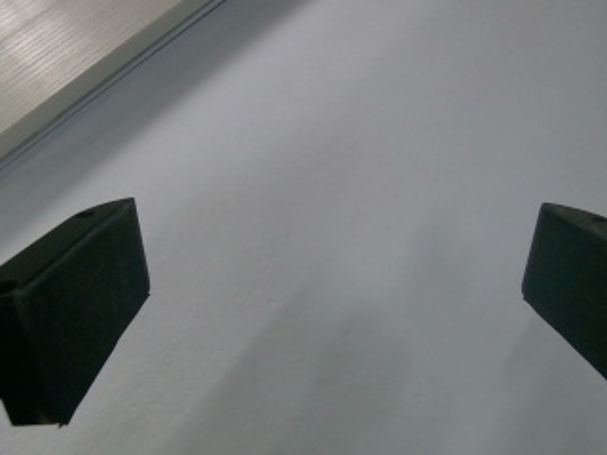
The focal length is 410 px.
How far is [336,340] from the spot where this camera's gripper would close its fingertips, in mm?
50

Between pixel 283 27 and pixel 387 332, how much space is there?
0.552ft

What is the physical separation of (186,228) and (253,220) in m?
0.03

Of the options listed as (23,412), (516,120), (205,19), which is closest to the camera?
(23,412)

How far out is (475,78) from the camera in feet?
0.60

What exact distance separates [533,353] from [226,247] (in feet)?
0.36

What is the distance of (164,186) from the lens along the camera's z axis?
175mm

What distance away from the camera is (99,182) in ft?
0.59

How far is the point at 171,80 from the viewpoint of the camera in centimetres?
20.9

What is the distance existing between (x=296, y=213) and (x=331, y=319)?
0.04 m

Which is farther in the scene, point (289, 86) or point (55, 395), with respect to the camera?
point (289, 86)

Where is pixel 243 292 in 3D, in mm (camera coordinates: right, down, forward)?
(-21, 23, 147)

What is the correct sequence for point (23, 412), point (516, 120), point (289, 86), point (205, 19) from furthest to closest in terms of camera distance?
point (205, 19), point (289, 86), point (516, 120), point (23, 412)

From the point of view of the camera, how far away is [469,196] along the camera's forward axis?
0.506 feet

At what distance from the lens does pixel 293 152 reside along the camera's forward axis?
0.18 meters

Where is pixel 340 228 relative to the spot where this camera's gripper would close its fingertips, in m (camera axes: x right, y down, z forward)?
(0.008, 0.005, 0.047)

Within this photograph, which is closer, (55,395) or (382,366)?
(55,395)

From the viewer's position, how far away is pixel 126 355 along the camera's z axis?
14.1 centimetres

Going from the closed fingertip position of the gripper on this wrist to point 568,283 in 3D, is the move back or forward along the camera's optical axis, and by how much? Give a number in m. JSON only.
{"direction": "back", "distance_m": 0.032}

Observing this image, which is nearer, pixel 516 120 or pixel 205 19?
pixel 516 120

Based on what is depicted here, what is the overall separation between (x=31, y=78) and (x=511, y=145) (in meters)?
0.22

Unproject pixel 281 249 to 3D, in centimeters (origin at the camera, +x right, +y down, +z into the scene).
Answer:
(-0.8, 0.8, 15.4)

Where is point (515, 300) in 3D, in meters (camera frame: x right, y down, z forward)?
(0.069, 0.024, 0.133)

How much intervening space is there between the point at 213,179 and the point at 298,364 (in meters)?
0.09

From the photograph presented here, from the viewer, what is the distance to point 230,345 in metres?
0.14

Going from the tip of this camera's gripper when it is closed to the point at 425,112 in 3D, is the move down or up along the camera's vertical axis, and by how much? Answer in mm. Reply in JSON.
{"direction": "up", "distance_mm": 45}

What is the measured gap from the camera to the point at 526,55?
18.6cm
